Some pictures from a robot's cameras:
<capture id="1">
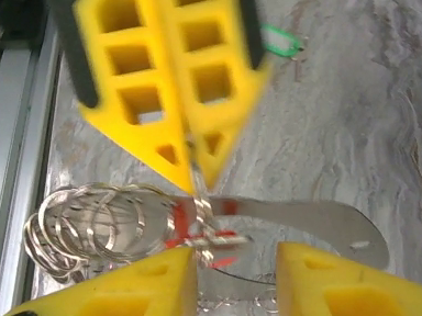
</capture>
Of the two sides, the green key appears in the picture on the right.
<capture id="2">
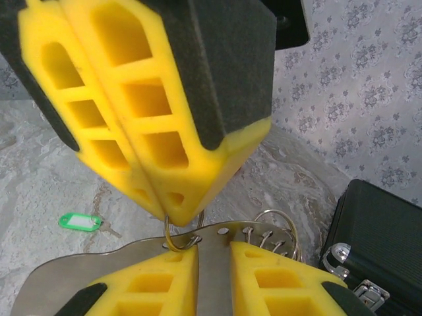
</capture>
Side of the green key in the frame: left.
